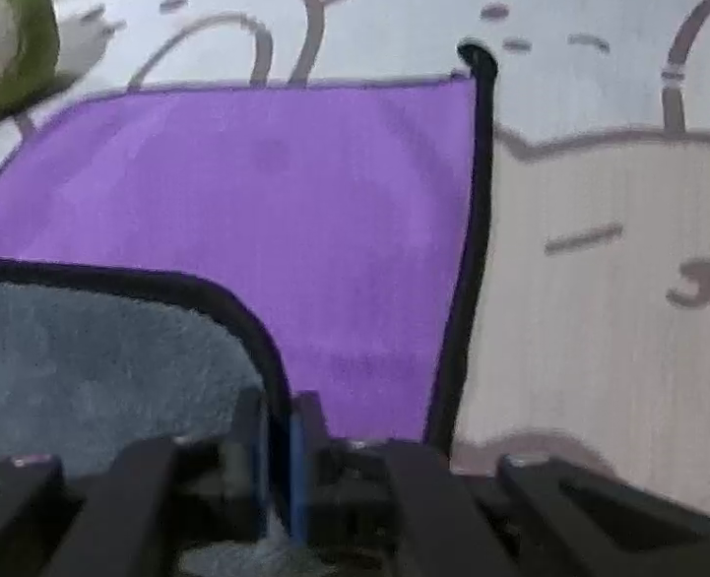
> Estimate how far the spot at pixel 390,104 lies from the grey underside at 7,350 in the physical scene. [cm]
26.1
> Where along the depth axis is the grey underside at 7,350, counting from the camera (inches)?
7.0
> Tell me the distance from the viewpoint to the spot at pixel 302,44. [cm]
45.3
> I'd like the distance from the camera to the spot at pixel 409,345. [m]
0.272
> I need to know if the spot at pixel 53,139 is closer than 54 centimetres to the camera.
yes
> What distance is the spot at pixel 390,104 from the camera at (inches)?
15.1
